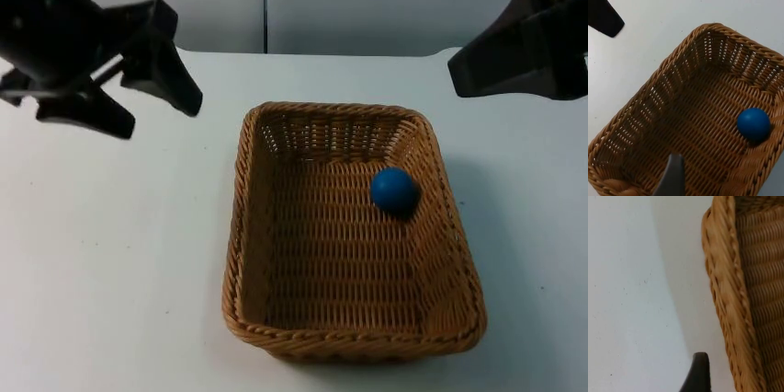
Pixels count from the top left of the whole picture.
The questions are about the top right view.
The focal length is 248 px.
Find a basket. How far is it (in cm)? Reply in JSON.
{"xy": [654, 123], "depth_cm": 38.8}
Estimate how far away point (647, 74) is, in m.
0.438
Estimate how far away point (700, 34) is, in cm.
39.0
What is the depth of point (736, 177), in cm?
33.4
